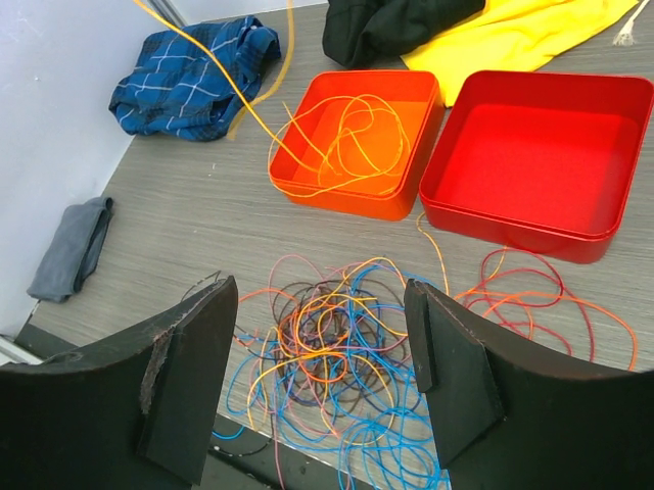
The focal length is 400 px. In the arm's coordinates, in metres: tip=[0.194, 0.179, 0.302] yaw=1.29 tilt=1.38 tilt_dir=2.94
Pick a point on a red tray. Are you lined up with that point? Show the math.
Red tray: pixel (532, 165)
Going straight down, the gripper lands at: (442, 393)
Gap right in the picture: about 0.131 m
Gap up in the picture: about 0.235 m
Picture right, in the arm's axes = (cos(yaw), sin(yaw)) = (cos(1.29), sin(1.29)) = (0.277, 0.961)
Picture up, in the arm's axes = (-sin(yaw), cos(yaw)) = (-0.961, 0.277)
Move = gap right * picture right + gap up * picture up = 0.131 * (0.277, 0.961) + 0.235 * (-0.961, 0.277) = (-0.190, 0.191) m
New position = tip + move = (0.194, 0.179) + (-0.190, 0.191) = (0.004, 0.370) m
Distance to move = sqrt((-0.190)^2 + 0.191^2) = 0.269 m
Lined up (within 0.02 m)? 0.269 >= 0.02, so no
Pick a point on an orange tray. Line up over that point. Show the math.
Orange tray: pixel (384, 196)
Going straight down, the gripper lands at: (442, 393)
Gap right in the picture: about -0.028 m
Gap up in the picture: about 0.200 m
Picture right, in the arm's axes = (cos(yaw), sin(yaw)) = (cos(1.29), sin(1.29)) = (0.277, 0.961)
Picture up, in the arm's axes = (-sin(yaw), cos(yaw)) = (-0.961, 0.277)
Move = gap right * picture right + gap up * picture up = -0.028 * (0.277, 0.961) + 0.200 * (-0.961, 0.277) = (-0.200, 0.028) m
New position = tip + move = (0.194, 0.179) + (-0.200, 0.028) = (-0.006, 0.207) m
Distance to move = sqrt((-0.200)^2 + 0.028^2) = 0.202 m
Lined up before the move (within 0.02 m)? 0.202 >= 0.02, so no
